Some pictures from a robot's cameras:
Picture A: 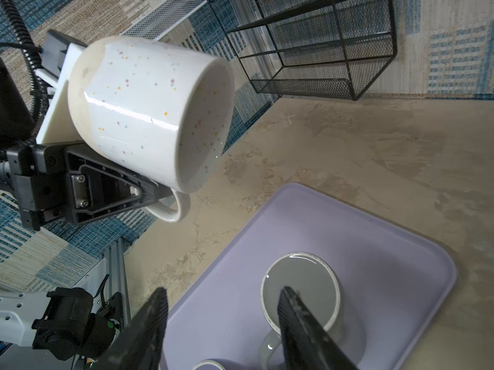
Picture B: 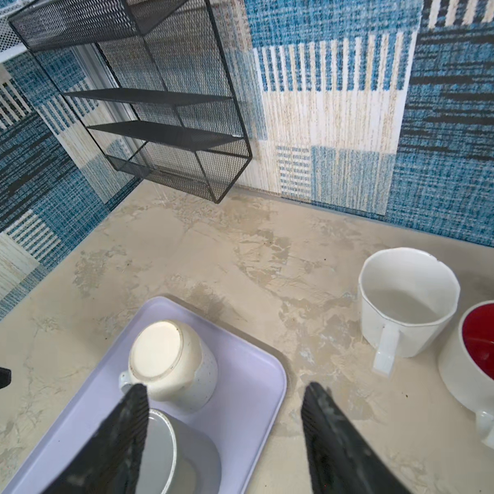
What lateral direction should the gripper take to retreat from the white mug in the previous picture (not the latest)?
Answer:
right
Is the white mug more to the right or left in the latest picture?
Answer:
left
